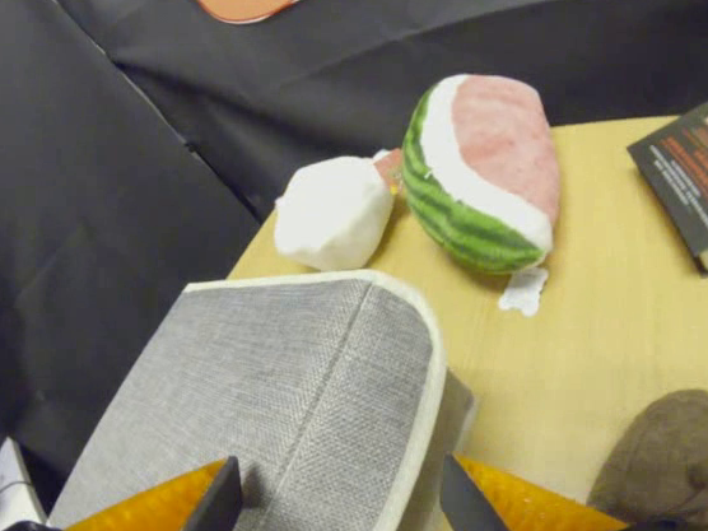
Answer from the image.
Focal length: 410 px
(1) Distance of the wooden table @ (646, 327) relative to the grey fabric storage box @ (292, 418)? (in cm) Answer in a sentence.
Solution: The 3D distance between the grey fabric storage box @ (292, 418) and the wooden table @ (646, 327) comes to 26.7cm.
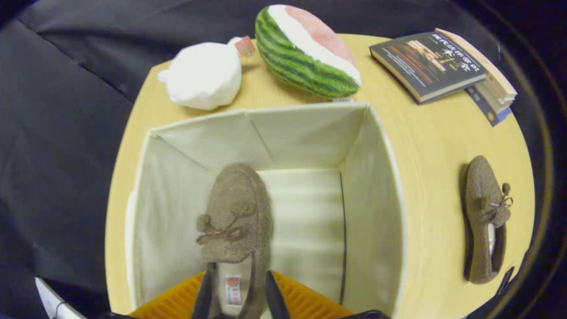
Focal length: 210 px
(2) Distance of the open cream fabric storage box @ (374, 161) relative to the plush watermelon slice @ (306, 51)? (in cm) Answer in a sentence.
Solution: The 3D distance between the plush watermelon slice @ (306, 51) and the open cream fabric storage box @ (374, 161) comes to 21.3cm.
